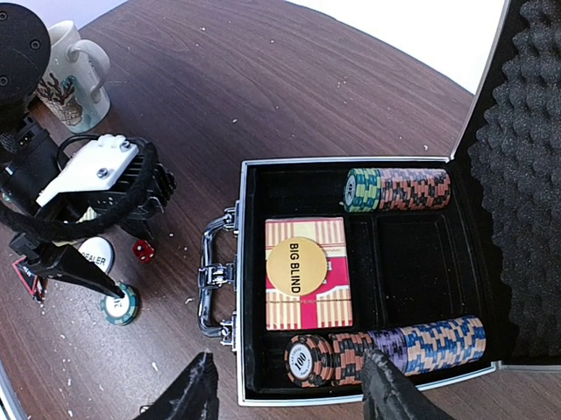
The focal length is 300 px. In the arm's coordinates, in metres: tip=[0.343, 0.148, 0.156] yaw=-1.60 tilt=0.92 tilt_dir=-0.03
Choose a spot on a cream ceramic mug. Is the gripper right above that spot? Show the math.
Cream ceramic mug: pixel (71, 87)
Where the gripper would land: (289, 362)
Error right in the picture ≈ -0.260 m
Error up in the picture ≈ 0.268 m
Picture right, in the arm's axes = (cos(yaw), sin(yaw)) = (cos(-1.60), sin(-1.60)) = (-0.029, -1.000)
Picture up, in the arm's axes = (-sin(yaw), cos(yaw)) = (1.000, -0.029)
Move = error right · picture right + error up · picture up = -0.260 · (-0.029, -1.000) + 0.268 · (1.000, -0.029) = (0.276, 0.252) m
New position = tip + move = (0.343, 0.148) + (0.276, 0.252) = (0.619, 0.400) m
Distance to move = √(0.276² + 0.252²) = 0.374 m
Lined up (within 0.02 m)? 0.374 ≥ 0.02, so no
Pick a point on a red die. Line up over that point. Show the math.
Red die: pixel (143, 249)
Where the gripper would land: (289, 362)
Error right in the picture ≈ -0.138 m
Error up in the picture ≈ 0.096 m
Picture right, in the arm's axes = (cos(yaw), sin(yaw)) = (cos(-1.60), sin(-1.60)) = (-0.029, -1.000)
Picture up, in the arm's axes = (-sin(yaw), cos(yaw)) = (1.000, -0.029)
Move = error right · picture right + error up · picture up = -0.138 · (-0.029, -1.000) + 0.096 · (1.000, -0.029) = (0.100, 0.135) m
New position = tip + move = (0.343, 0.148) + (0.100, 0.135) = (0.443, 0.283) m
Distance to move = √(0.100² + 0.135²) = 0.168 m
Lined up before moving (within 0.02 m)? 0.168 ≥ 0.02, so no
